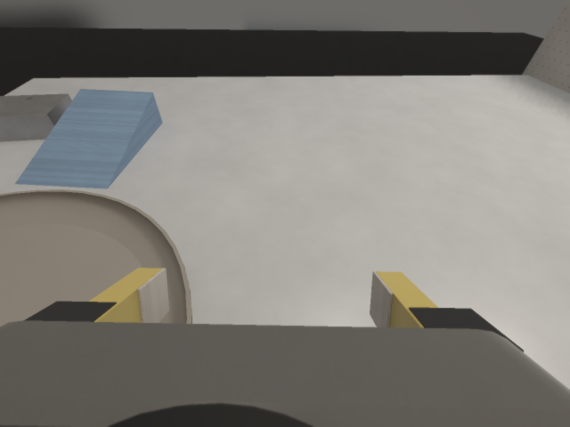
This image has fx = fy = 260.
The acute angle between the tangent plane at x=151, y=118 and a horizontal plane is 90 degrees.
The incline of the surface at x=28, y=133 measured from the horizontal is 90 degrees.
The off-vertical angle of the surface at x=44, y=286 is 90 degrees.
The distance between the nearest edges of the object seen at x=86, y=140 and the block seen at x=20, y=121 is 1 cm.
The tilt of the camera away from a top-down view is 45 degrees.
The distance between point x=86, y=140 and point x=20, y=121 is 9 cm.
